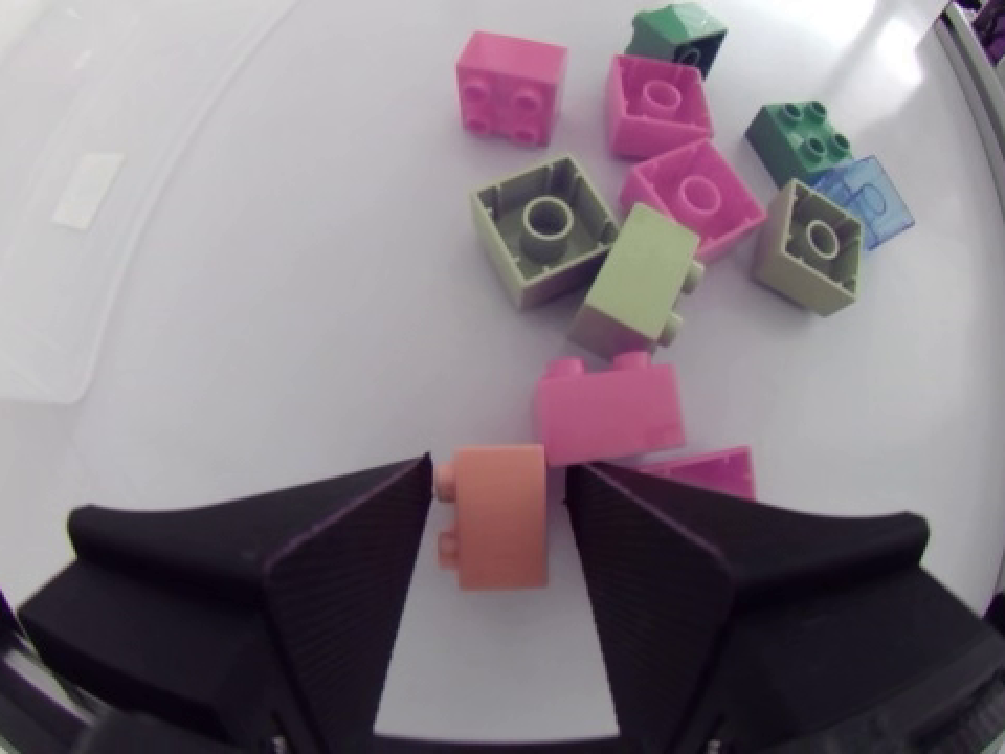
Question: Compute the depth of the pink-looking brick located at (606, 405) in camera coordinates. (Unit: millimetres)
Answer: 100mm

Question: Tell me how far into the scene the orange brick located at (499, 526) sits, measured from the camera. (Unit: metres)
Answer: 0.097m

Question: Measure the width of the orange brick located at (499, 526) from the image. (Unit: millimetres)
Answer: 19mm

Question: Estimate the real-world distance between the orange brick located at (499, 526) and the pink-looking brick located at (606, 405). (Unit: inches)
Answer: 1.4in

